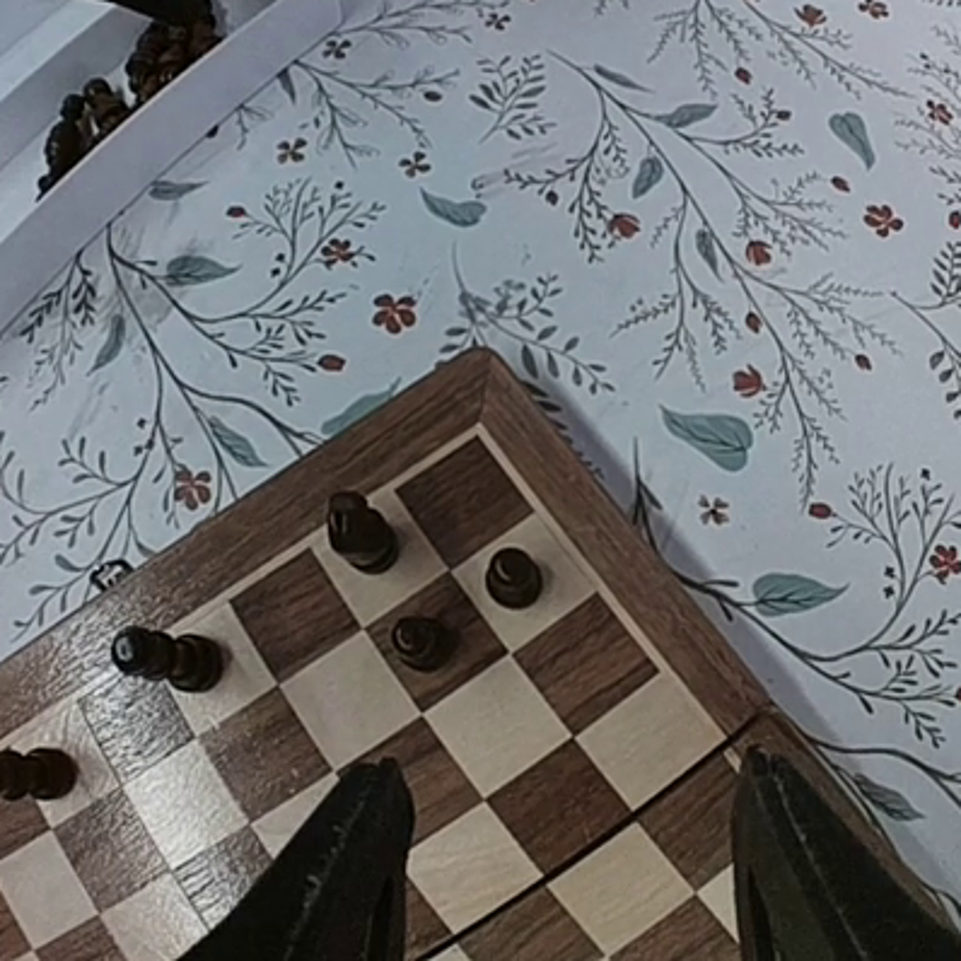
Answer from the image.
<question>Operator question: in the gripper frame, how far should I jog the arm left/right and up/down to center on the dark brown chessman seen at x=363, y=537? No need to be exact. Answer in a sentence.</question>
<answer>The sideways and vertical offset from the gripper's axis to the dark brown chessman seen at x=363, y=537 is 5 centimetres to the left and 4 centimetres down.</answer>
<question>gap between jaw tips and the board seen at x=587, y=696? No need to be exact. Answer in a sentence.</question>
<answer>From the end effector fingertips to the board seen at x=587, y=696 it is 13 centimetres.</answer>
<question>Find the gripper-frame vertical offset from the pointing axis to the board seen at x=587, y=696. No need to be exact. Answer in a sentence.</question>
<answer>In the gripper's own frame, the vertical correction needed to align with the board seen at x=587, y=696 is 9 centimetres down.</answer>
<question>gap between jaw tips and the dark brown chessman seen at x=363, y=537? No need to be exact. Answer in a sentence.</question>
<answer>From the end effector fingertips to the dark brown chessman seen at x=363, y=537 it is 13 centimetres.</answer>
